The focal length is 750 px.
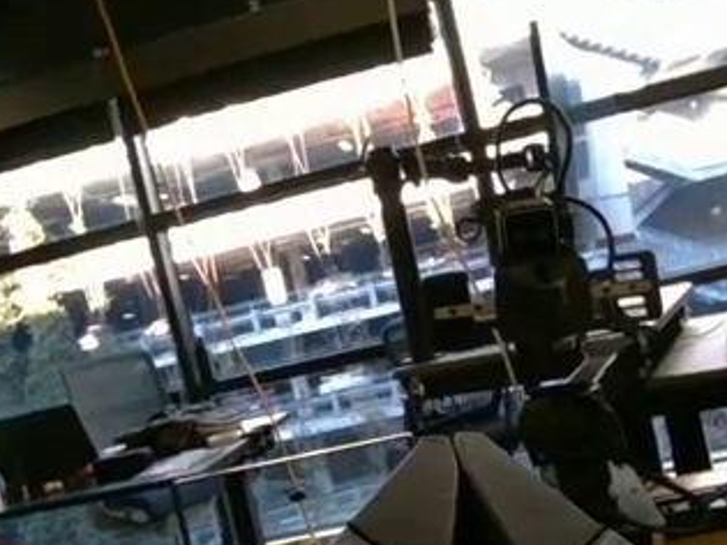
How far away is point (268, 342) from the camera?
3.45 metres

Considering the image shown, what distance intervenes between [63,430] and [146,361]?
1.03 m

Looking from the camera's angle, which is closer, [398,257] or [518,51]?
[398,257]

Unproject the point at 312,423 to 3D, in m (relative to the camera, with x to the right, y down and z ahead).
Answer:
(-0.233, 0.698, 3.401)

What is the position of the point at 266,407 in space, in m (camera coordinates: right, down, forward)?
(-0.449, 0.629, 3.442)

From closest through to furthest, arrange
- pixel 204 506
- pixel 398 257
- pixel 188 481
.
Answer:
1. pixel 398 257
2. pixel 188 481
3. pixel 204 506

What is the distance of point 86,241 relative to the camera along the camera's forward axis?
3.53m

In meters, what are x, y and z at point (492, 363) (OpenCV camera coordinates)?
(0.222, 0.158, 1.271)

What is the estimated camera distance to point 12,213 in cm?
357.4

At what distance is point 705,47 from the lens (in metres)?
3.30

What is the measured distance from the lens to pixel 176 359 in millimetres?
3484

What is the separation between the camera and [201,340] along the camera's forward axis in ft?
11.41

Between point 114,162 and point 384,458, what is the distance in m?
1.84

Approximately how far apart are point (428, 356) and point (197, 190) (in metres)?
2.30

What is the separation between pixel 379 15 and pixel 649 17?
1.19 m

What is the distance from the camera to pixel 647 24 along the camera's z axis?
3329 mm

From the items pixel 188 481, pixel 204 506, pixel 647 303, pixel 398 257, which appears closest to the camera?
pixel 647 303

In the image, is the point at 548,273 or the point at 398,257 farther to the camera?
the point at 398,257

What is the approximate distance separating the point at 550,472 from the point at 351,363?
2.71 metres

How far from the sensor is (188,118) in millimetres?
3488

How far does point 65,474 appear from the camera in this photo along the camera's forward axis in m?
2.30

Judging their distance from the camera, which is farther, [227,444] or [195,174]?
[195,174]

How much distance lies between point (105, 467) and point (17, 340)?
5.235ft
